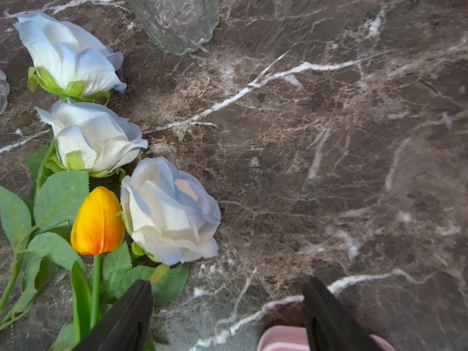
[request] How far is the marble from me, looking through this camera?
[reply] ~17.9 centimetres
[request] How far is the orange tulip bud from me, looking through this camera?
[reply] ~15.1 centimetres
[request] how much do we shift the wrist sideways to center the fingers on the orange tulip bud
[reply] 8.7 centimetres left
